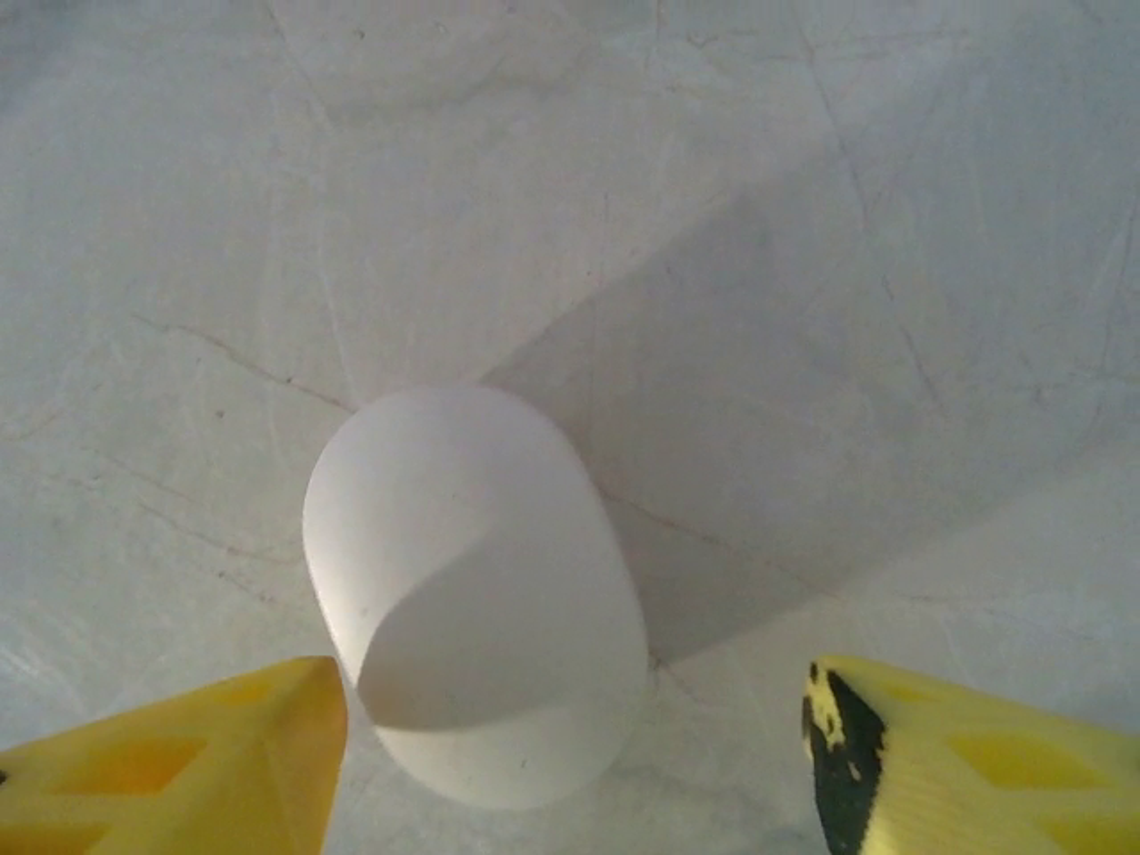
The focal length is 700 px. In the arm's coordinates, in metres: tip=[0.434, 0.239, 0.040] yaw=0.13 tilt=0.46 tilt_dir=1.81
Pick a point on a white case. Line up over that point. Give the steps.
White case: pixel (471, 590)
Where the gripper would land: (572, 693)
Offset right in the image ≈ -0.013 m
Offset up in the image ≈ 0.015 m
Image right, in the arm's axes = (cos(yaw), sin(yaw)) = (cos(0.13), sin(0.13)) = (0.992, 0.130)
Image up, in the arm's axes = (-sin(yaw), cos(yaw)) = (-0.130, 0.992)
Move = offset right × image right + offset up × image up = -0.013 × (0.992, 0.130) + 0.015 × (-0.130, 0.992) = (-0.015, 0.013) m
New position = tip + move = (0.434, 0.239) + (-0.015, 0.013) = (0.419, 0.252) m
Distance to move = √((-0.015)² + 0.013²) = 0.01985 m
Lined up to begin with (within 0.02 m)? 0.01985 < 0.02, so yes
